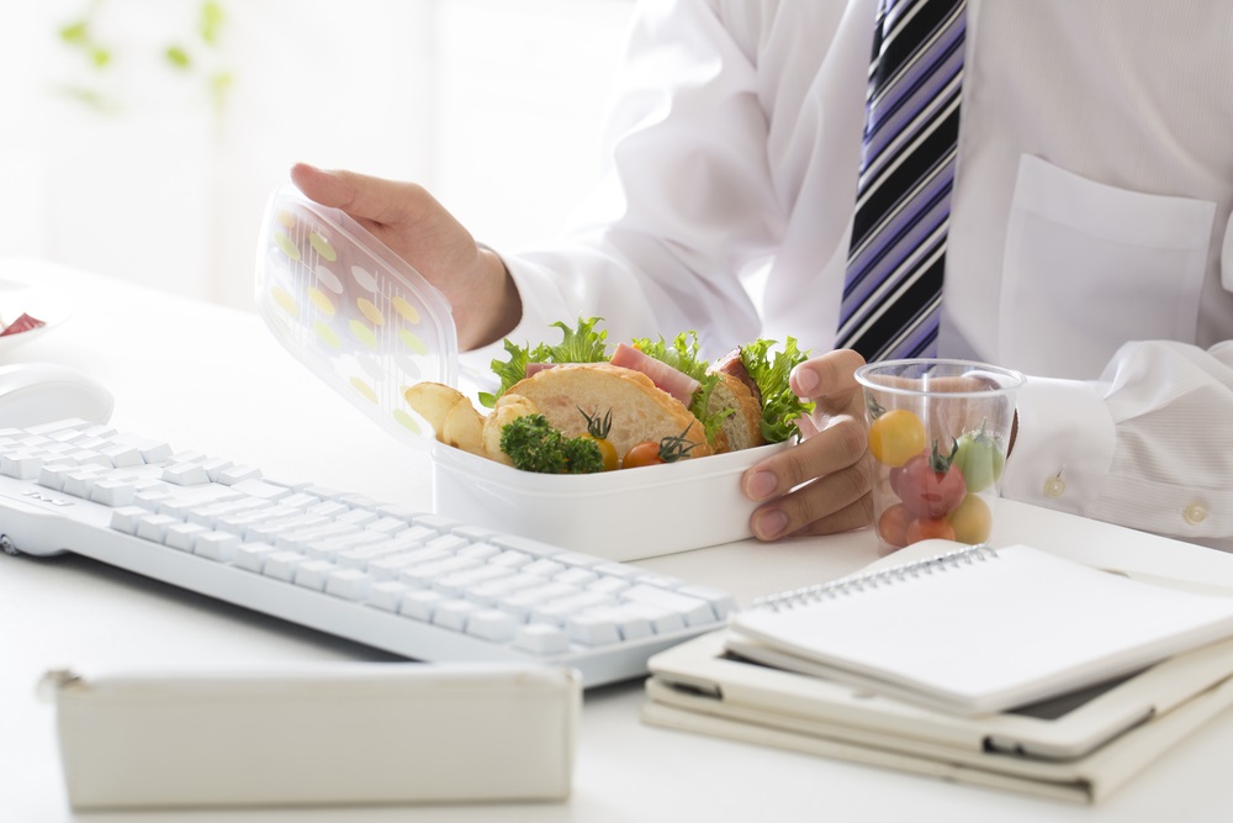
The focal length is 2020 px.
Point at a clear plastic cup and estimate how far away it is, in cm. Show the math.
Position in the image: (937, 447)
Edge pixels: (927, 538), (945, 360)
Size in the image = sqrt((945 - 927)^2 + (538 - 360)^2) = 179 px
Real size ≈ 8.0 cm
Distance = focal length * real size / size in the image = 2020 * 8.0 / 179 = 90.3 cm
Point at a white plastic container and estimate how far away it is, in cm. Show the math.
Position in the image: (416, 346)
Edge pixels: (260, 253), (686, 549)
Size in the image = sqrt((686 - 260)^2 + (549 - 253)^2) = 519 px
Real size ≈ 24.6 cm
Distance = focal length * real size / size in the image = 2020 * 24.6 / 519 = 95.7 cm
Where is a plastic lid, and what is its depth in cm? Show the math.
Position in the image: (353, 311)
Edge pixels: (266, 207), (434, 439)
Size in the image = sqrt((434 - 266)^2 + (439 - 207)^2) = 286 px
Real size ≈ 14.0 cm
Distance = focal length * real size / size in the image = 2020 * 14.0 / 286 = 98.9 cm
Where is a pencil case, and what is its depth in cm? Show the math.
Position in the image: (315, 737)
Edge pixels: (59, 740), (573, 729)
Size in the image = sqrt((573 - 59)^2 + (740 - 729)^2) = 514 px
Real size ≈ 17.3 cm
Distance = focal length * real size / size in the image = 2020 * 17.3 / 514 = 68.0 cm
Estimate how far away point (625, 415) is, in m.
0.92
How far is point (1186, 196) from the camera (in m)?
1.30
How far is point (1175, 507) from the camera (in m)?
1.18
